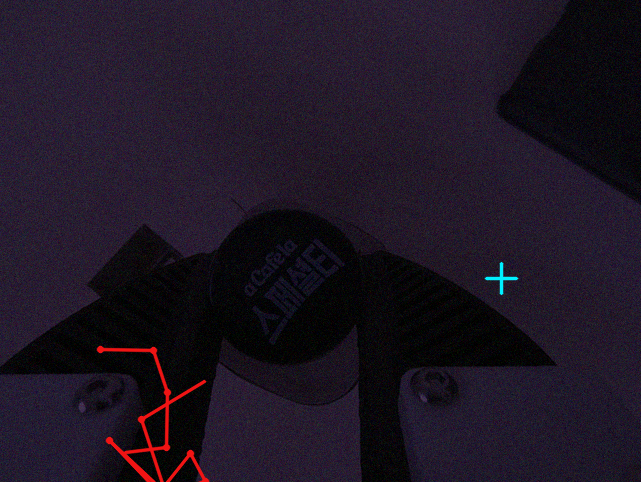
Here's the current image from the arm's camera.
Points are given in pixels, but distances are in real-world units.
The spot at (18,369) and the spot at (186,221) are 9.7 inches apart.
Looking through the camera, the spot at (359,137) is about 12.9 inches away.
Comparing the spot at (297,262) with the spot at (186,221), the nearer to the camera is the spot at (297,262).
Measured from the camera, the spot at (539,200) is 12.4 inches away.
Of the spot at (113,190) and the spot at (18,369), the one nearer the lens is the spot at (18,369).
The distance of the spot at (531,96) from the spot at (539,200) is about 3.1 inches.
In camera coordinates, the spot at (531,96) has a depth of 12.0 inches.
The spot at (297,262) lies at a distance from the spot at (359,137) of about 9.9 inches.
